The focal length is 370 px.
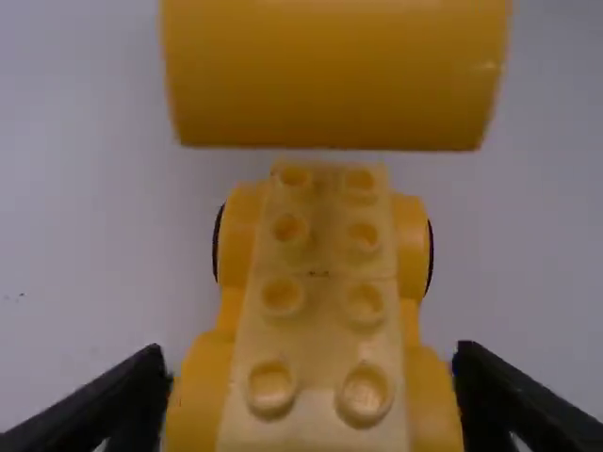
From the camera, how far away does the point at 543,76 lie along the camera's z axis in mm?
217

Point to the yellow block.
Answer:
[331, 75]

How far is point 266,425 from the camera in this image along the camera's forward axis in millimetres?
61

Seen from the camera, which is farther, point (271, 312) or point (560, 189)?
point (560, 189)

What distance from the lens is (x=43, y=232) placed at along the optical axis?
0.135 meters

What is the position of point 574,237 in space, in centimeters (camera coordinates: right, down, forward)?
(10.2, 0.3, 14.0)

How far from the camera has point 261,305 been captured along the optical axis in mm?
74

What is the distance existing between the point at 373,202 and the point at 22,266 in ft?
0.399

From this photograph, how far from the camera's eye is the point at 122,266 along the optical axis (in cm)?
12.7

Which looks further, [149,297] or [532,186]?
[532,186]

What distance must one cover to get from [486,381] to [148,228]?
120mm

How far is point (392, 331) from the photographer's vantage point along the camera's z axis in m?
0.071

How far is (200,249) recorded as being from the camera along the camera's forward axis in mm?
132

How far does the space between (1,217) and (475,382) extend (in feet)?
0.555

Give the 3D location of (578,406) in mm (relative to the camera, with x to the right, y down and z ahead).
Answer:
(75, 49, 101)

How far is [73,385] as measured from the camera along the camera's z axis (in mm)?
102

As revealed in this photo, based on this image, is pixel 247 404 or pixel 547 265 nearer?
pixel 247 404

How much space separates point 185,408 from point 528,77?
246mm
